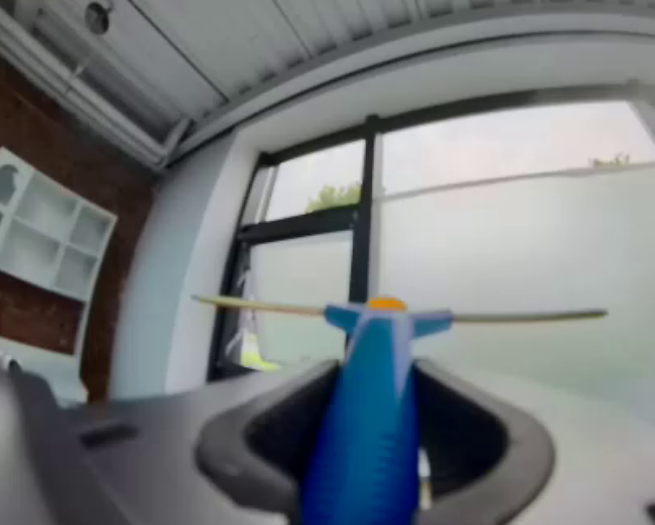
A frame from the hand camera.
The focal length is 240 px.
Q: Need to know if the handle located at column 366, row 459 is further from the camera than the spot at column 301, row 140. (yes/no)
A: no
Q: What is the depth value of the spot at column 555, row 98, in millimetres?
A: 838mm
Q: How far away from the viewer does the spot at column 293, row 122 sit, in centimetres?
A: 154.6cm
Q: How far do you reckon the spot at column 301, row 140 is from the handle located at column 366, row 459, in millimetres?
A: 1914mm
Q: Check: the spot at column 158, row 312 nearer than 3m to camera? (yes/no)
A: yes
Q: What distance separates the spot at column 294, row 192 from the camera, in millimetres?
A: 1700mm
